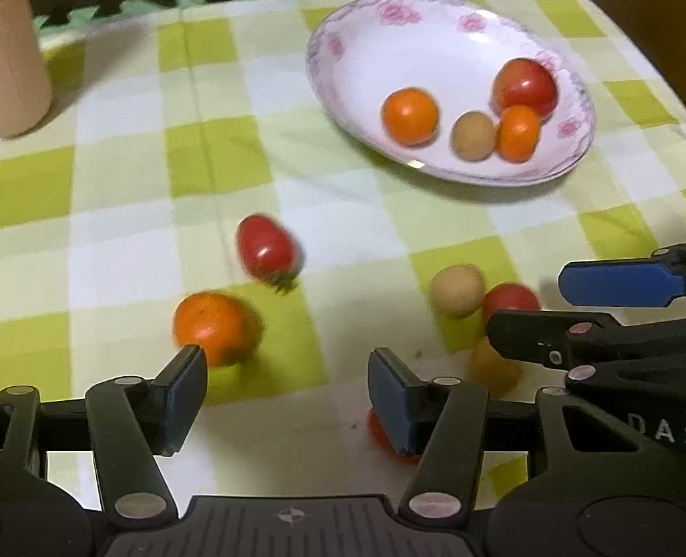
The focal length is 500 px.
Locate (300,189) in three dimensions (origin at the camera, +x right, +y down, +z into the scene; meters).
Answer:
(-0.023, -0.048, 0.265)

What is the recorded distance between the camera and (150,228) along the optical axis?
24.0cm

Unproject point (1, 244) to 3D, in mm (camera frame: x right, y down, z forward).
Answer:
(-180, -16, 220)

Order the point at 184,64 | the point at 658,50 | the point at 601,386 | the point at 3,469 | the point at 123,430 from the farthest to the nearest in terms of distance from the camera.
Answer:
the point at 658,50 → the point at 184,64 → the point at 601,386 → the point at 123,430 → the point at 3,469

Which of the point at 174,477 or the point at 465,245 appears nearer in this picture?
the point at 174,477

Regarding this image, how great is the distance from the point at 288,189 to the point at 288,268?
0.059m

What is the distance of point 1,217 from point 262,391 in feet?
0.572

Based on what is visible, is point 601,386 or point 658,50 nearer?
point 601,386

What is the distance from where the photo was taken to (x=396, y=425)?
11.8cm

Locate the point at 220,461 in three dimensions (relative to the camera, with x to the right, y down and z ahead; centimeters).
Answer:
(-4.8, 7.5, 19.0)

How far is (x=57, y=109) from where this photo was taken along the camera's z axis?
274 mm

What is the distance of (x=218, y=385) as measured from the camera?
0.676 feet

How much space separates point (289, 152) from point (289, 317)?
103 millimetres

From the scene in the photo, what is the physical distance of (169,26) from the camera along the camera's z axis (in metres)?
0.326

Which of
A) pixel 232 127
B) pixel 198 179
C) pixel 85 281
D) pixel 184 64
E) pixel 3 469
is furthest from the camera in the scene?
pixel 184 64

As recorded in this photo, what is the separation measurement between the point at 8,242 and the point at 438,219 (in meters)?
0.233

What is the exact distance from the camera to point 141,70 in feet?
0.984

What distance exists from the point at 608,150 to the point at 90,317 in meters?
0.341

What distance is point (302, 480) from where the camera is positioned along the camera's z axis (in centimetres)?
19.1

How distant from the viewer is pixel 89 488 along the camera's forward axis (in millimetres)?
172

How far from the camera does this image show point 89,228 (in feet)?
0.769

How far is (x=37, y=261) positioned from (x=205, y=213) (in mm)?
93

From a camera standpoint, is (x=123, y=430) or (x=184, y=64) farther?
(x=184, y=64)
